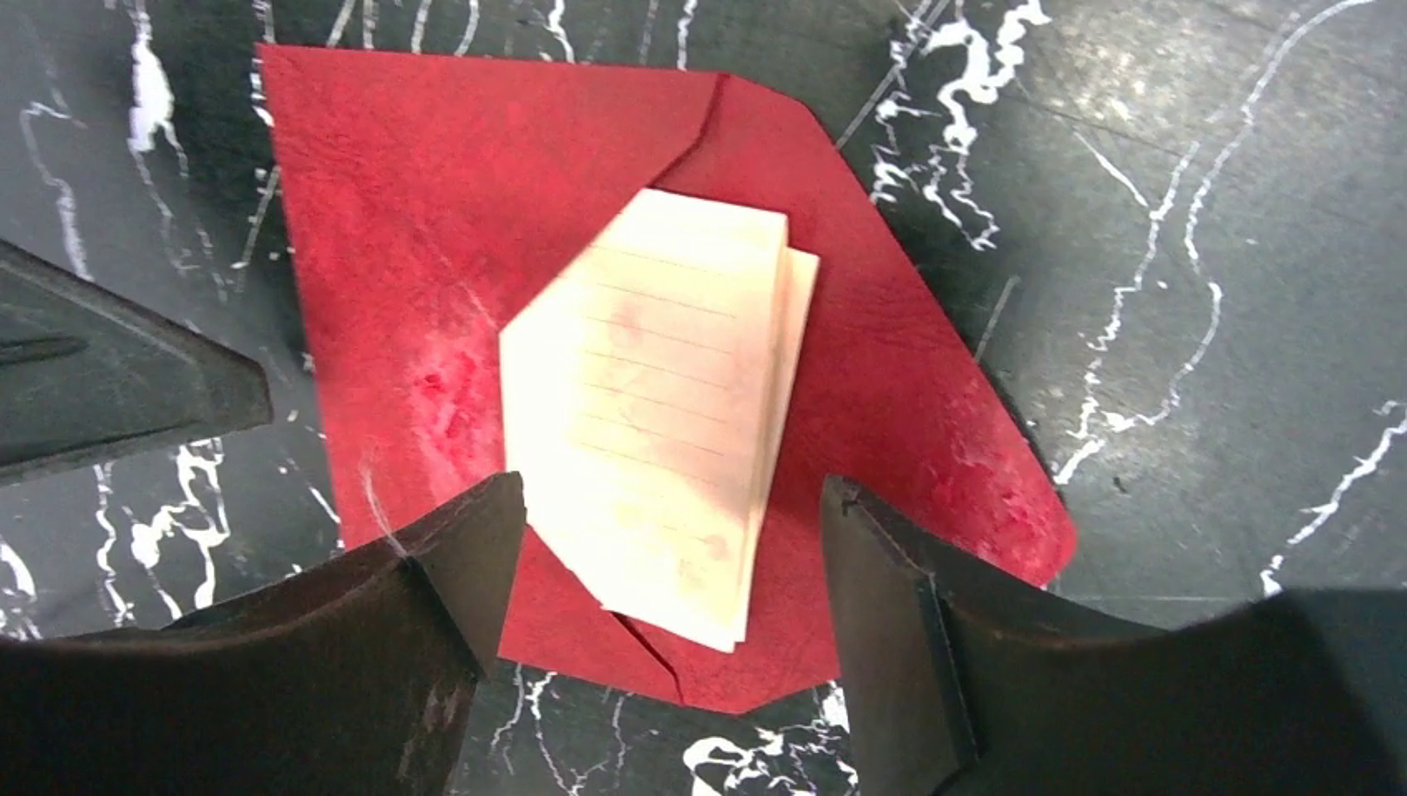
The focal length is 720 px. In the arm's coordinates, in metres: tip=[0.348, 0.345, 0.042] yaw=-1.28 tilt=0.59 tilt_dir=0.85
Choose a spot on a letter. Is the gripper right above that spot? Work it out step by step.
Letter: pixel (656, 417)
Going straight down, the gripper lands at: (695, 453)
Error right in the picture ≈ -0.009 m
Error up in the picture ≈ 0.008 m
Picture right, in the arm's axes = (cos(yaw), sin(yaw)) = (cos(-1.28), sin(-1.28)) = (0.287, -0.958)
Picture up, in the arm's axes = (-sin(yaw), cos(yaw)) = (0.958, 0.287)
Move = error right × picture right + error up × picture up = -0.009 × (0.287, -0.958) + 0.008 × (0.958, 0.287) = (0.005, 0.011) m
Target = tip + move = (0.348, 0.345) + (0.005, 0.011) = (0.353, 0.356) m
Distance to move = √(0.005² + 0.011²) = 0.012 m
Lined up (within 0.02 m)? 0.012 < 0.02, so yes
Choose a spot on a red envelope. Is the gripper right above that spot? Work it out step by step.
Red envelope: pixel (399, 199)
Going straight down, the gripper lands at: (695, 453)
Error right in the picture ≈ -0.073 m
Error up in the picture ≈ 0.054 m
Picture right, in the arm's axes = (cos(yaw), sin(yaw)) = (cos(-1.28), sin(-1.28)) = (0.287, -0.958)
Picture up, in the arm's axes = (-sin(yaw), cos(yaw)) = (0.958, 0.287)
Move = error right × picture right + error up × picture up = -0.073 × (0.287, -0.958) + 0.054 × (0.958, 0.287) = (0.031, 0.085) m
Target = tip + move = (0.348, 0.345) + (0.031, 0.085) = (0.379, 0.430) m
Distance to move = √(0.031² + 0.085²) = 0.090 m
Lined up (within 0.02 m)? 0.090 ≥ 0.02, so no
